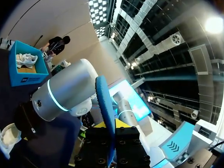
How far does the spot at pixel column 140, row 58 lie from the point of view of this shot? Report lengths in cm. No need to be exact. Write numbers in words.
Five hundred twenty-eight centimetres.
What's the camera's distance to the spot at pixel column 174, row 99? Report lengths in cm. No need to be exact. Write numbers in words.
Four hundred thirty-six centimetres.
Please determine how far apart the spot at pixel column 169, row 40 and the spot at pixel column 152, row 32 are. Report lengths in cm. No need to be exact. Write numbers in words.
One hundred forty-eight centimetres.
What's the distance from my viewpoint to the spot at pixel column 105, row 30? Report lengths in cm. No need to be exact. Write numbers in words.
Six hundred fifty-six centimetres.
